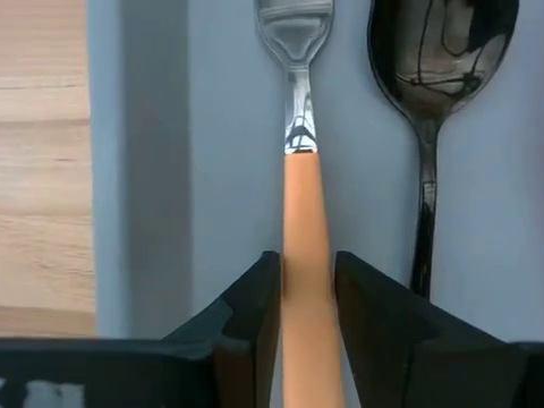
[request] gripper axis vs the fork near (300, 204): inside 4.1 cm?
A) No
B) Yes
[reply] B) Yes
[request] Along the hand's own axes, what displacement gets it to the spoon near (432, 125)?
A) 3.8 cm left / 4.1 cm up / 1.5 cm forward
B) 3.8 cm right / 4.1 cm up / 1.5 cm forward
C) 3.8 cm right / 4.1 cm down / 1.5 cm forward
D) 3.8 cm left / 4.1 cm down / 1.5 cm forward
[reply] B) 3.8 cm right / 4.1 cm up / 1.5 cm forward
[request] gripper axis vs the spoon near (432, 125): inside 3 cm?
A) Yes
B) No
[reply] B) No
